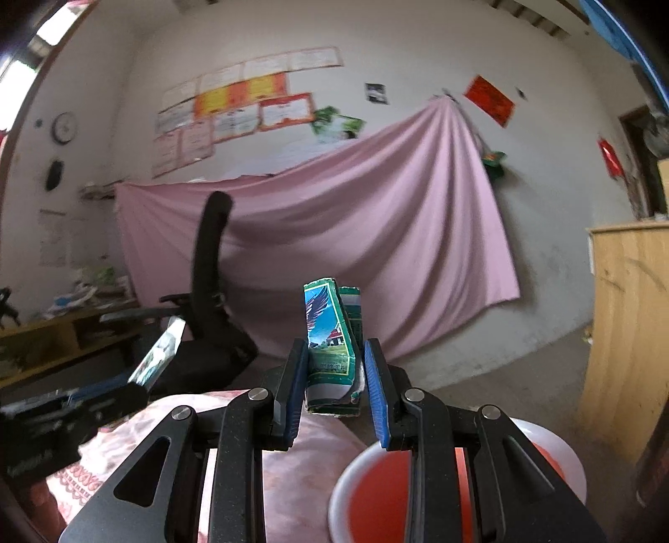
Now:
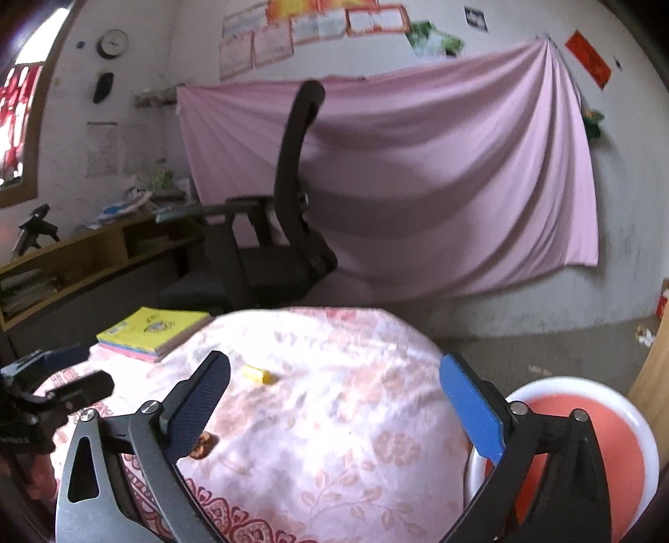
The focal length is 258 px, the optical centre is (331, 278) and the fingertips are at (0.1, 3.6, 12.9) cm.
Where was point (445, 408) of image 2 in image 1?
[310, 454]
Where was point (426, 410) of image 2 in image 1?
[290, 457]
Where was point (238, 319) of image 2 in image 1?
[168, 401]
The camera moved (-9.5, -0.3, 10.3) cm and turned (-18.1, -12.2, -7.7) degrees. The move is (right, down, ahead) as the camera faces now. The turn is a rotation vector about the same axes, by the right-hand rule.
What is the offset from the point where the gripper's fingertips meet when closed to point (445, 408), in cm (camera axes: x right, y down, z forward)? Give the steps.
Same point in image 1: (310, 454)
Lens distortion: too large to triangulate
Depth by eye ~ 20.3 cm
Right of the camera ~ 10.8 cm
Down from the camera ~ 12.3 cm
Offset = (right, down, depth) - fingertips = (10.8, 12.3, 20.3) - (0.1, 3.6, 12.9) = (10.7, 8.7, 7.4) cm
Would closing now pinch that exact spot? no
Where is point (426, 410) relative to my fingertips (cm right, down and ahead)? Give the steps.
Same point in image 1: (290, 457)
Lens distortion: too large to triangulate
Depth by eye ~ 19.7 cm
Right of the camera ~ 8.5 cm
Down from the camera ~ 11.8 cm
Offset = (right, down, depth) - fingertips = (8.5, 11.8, 19.7) - (0.1, 3.6, 12.9) = (8.4, 8.2, 6.8) cm
Would closing now pinch that exact spot? no
